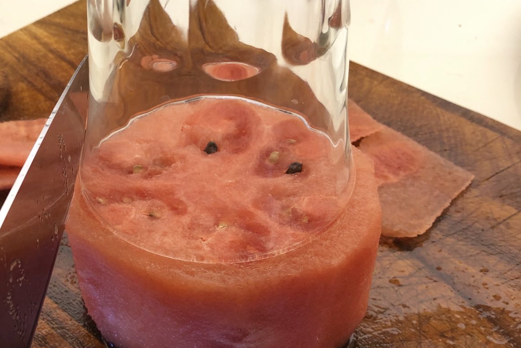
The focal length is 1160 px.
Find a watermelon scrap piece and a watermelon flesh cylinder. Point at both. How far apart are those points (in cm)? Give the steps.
Watermelon scrap piece: pixel (411, 182), depth ≈ 47.4 cm
Watermelon flesh cylinder: pixel (225, 244), depth ≈ 38.9 cm
Gap across the image ≈ 8.2 cm
Depth gap = 47.4 - 38.9 = 8.5 cm
Straight-line distance = √(gap across the image² + depth gap²) = √(8.2² + 8.5²) = 11.8 cm
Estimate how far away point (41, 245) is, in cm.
39.3
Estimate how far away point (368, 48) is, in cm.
61.3
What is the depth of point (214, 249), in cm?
38.8
